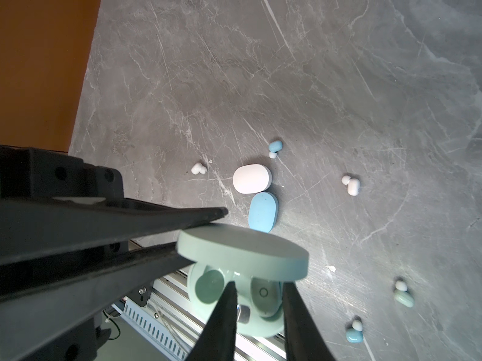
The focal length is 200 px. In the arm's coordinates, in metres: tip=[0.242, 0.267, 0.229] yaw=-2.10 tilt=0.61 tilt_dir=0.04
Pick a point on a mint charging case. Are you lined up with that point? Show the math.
Mint charging case: at (259, 327)
Going straight down, the gripper lands at: (265, 287)
Offset right in the picture ≈ -0.003 m
Offset up in the picture ≈ -0.020 m
Picture right, in the arm's axes = (cos(yaw), sin(yaw)) = (cos(-2.10), sin(-2.10)) = (-0.505, -0.863)
Picture up, in the arm's axes = (-sin(yaw), cos(yaw)) = (0.863, -0.505)
Move = offset right × picture right + offset up × picture up = -0.003 × (-0.505, -0.863) + (-0.020) × (0.863, -0.505) = (-0.016, 0.013) m
New position = tip + move = (0.242, 0.267) + (-0.016, 0.013) = (0.226, 0.280) m
Distance to move = √((-0.016)² + 0.013²) = 0.021 m
Lined up (within 0.02 m)? 0.021 ≥ 0.02, so no
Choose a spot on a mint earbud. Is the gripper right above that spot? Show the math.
Mint earbud: at (404, 298)
Going straight down, the gripper lands at: (265, 287)
Offset right in the picture ≈ 0.109 m
Offset up in the picture ≈ -0.080 m
Picture right, in the arm's axes = (cos(yaw), sin(yaw)) = (cos(-2.10), sin(-2.10)) = (-0.505, -0.863)
Picture up, in the arm's axes = (-sin(yaw), cos(yaw)) = (0.863, -0.505)
Move = offset right × picture right + offset up × picture up = 0.109 × (-0.505, -0.863) + (-0.080) × (0.863, -0.505) = (-0.124, -0.054) m
New position = tip + move = (0.242, 0.267) + (-0.124, -0.054) = (0.118, 0.213) m
Distance to move = √((-0.124)² + (-0.054)²) = 0.135 m
Lined up (within 0.02 m)? 0.135 ≥ 0.02, so no
